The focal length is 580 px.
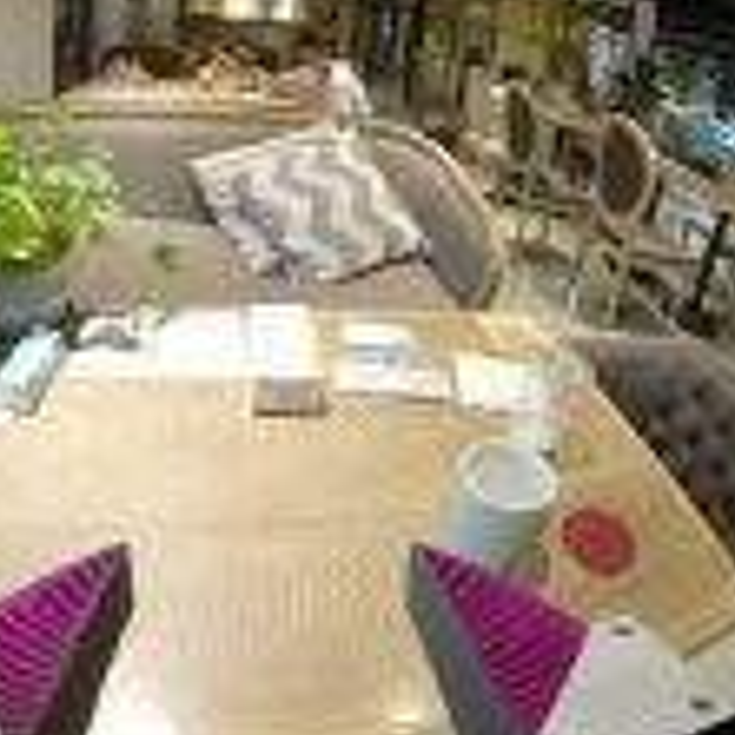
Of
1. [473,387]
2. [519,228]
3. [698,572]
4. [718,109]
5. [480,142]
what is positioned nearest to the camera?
[698,572]

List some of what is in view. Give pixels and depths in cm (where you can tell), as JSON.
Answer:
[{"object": "wooden table", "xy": [228, 526], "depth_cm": 48.7}, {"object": "white cup", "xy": [506, 493]}]

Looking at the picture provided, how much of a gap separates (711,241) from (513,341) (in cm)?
268.2

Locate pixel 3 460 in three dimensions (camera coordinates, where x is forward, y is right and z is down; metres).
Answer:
(0.484, -0.353, 0.097)

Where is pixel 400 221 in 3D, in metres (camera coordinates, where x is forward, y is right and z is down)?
(1.495, 0.094, -0.381)

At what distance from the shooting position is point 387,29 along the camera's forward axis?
5594 mm

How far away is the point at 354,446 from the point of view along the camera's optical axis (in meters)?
0.610

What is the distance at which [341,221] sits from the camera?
1.415 m

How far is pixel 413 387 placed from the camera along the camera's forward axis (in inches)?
28.05

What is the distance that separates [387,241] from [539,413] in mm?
941

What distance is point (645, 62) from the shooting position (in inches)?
207.36

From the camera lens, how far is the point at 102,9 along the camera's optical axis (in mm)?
3607

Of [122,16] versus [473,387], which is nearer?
[473,387]

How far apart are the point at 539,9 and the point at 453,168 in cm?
579.9

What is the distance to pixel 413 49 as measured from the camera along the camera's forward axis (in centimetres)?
575.7

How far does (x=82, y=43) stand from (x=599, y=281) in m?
4.031

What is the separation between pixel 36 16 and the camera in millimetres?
2420

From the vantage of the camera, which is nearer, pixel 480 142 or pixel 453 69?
pixel 480 142
